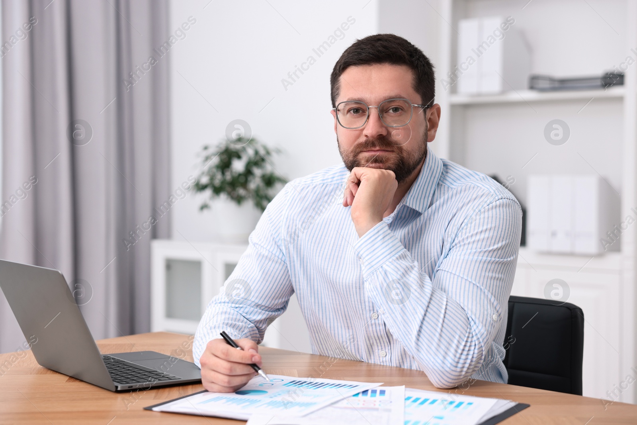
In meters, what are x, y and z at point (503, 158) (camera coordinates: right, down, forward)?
(0.94, -0.27, 2.93)

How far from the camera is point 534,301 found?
4.34 ft

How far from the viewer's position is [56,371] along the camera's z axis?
42.6 inches

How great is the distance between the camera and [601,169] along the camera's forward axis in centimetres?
268

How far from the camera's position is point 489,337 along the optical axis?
1041mm

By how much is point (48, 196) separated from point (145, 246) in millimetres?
688

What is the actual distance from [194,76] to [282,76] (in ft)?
2.08

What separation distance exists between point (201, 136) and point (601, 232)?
84.2 inches

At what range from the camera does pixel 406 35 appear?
2.73 meters

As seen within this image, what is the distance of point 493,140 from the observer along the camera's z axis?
296cm

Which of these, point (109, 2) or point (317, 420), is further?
point (109, 2)

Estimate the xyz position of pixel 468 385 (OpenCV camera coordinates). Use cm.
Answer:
(26, 30, 101)

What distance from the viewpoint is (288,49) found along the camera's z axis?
296 cm

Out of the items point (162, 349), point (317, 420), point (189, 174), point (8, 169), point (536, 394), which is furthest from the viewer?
point (189, 174)

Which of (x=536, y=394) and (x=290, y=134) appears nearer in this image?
(x=536, y=394)

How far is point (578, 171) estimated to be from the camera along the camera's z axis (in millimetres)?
2717

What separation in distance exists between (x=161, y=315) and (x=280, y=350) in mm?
1966

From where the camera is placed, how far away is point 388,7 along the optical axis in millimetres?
2650

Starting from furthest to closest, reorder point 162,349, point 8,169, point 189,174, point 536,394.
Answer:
point 189,174
point 8,169
point 162,349
point 536,394

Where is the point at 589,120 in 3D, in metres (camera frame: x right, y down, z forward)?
(1.27, -0.43, 2.70)

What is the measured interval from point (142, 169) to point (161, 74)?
584 mm

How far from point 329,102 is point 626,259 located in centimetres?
149
